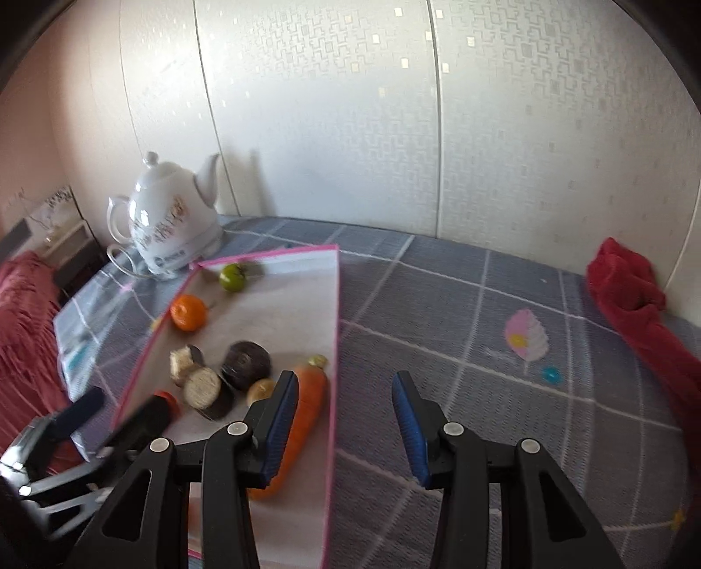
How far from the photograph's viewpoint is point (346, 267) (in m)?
0.309

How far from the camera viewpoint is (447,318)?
9.28 inches

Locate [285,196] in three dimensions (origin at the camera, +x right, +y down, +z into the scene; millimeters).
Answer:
(-100, -184, 421)

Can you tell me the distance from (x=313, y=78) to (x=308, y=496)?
0.439m

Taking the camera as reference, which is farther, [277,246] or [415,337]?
[277,246]

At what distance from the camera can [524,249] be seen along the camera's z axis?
0.289m

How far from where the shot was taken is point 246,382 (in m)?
0.189

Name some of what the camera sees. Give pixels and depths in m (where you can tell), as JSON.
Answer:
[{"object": "red cloth", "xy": [631, 285]}, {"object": "checked tablecloth", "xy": [482, 350], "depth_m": 0.204}, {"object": "carrot", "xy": [302, 420], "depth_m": 0.158}]

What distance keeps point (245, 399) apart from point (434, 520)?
0.163 metres

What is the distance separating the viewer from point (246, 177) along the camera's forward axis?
16.85 inches

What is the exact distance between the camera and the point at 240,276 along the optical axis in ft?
0.941

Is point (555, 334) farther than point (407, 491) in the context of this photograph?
Yes

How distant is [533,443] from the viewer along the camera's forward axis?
6.4 centimetres

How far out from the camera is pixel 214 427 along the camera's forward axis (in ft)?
0.582

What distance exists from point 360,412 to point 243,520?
5.71 inches

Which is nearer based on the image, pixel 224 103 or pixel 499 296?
pixel 499 296

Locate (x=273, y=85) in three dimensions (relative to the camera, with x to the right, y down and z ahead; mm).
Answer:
(-104, -322, 284)

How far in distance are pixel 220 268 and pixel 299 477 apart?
260mm
